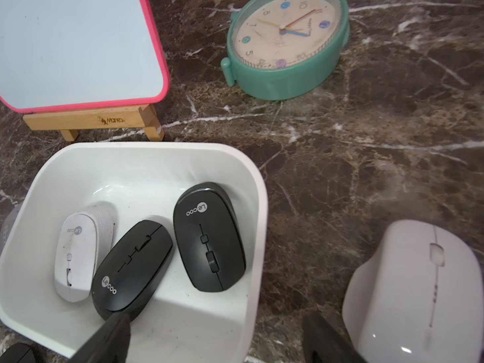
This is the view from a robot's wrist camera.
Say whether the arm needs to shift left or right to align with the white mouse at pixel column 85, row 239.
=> left
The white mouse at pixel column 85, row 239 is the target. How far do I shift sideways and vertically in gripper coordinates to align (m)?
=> left by 0.135 m; down by 0.053 m
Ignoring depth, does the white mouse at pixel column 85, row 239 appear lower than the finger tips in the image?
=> no
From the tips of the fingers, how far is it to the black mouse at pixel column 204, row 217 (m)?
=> 0.111 m
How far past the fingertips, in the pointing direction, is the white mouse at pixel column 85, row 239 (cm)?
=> 13.0 cm
